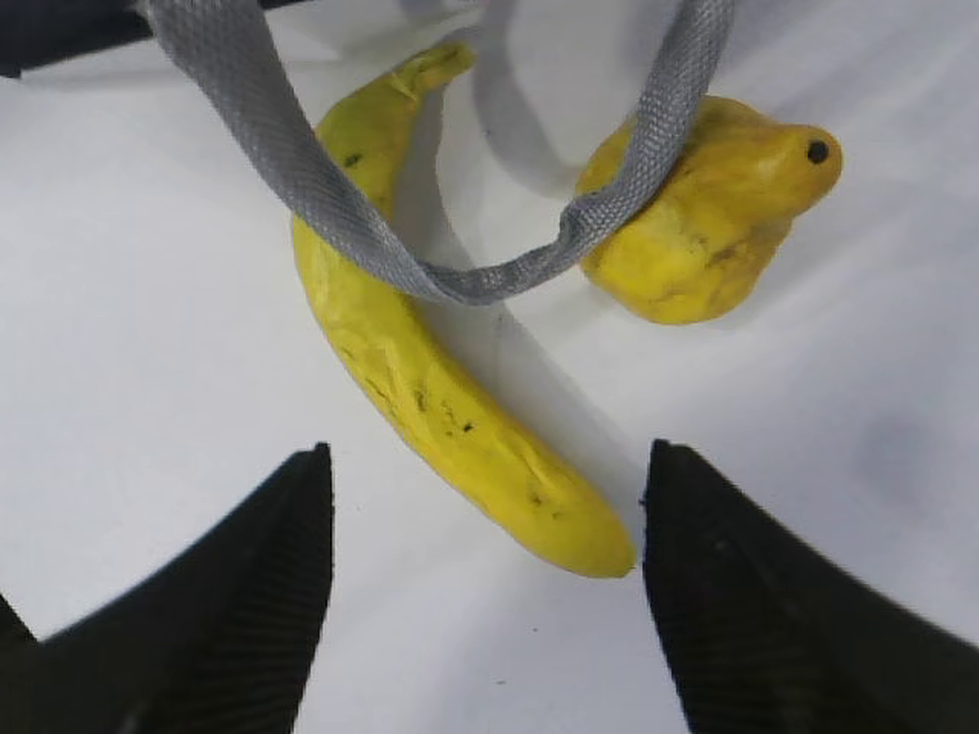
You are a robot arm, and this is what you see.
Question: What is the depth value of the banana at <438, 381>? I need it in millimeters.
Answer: Along the camera's viewing axis, the banana at <438, 381> is 237 millimeters out.

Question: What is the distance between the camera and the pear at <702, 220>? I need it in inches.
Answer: Looking through the camera, the pear at <702, 220> is about 8.6 inches away.

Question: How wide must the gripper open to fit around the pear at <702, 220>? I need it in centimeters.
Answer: The span of the pear at <702, 220> from edge to edge is 3.9 centimeters.

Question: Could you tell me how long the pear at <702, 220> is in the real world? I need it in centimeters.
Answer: From one end to the other, the pear at <702, 220> is roughly 7.1 centimeters.

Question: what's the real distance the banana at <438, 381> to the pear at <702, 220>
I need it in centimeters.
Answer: As the crow flies, the banana at <438, 381> to the pear at <702, 220> is 9.4 centimeters.

